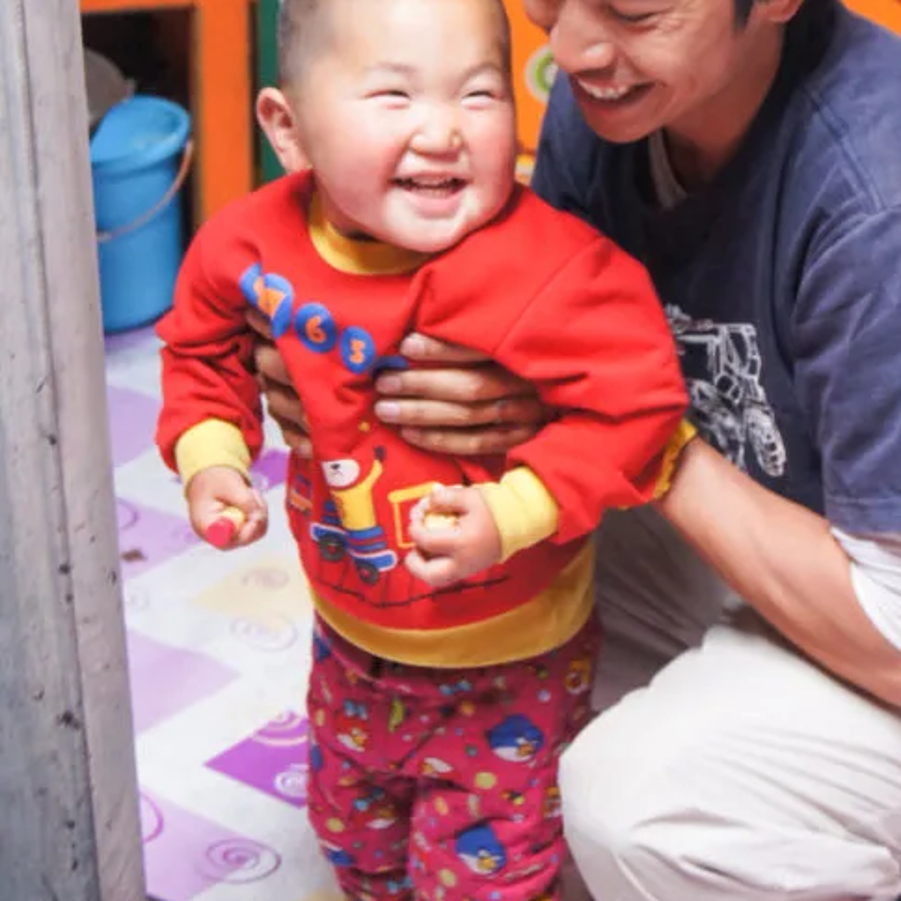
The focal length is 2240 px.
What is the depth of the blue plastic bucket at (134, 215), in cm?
275.2
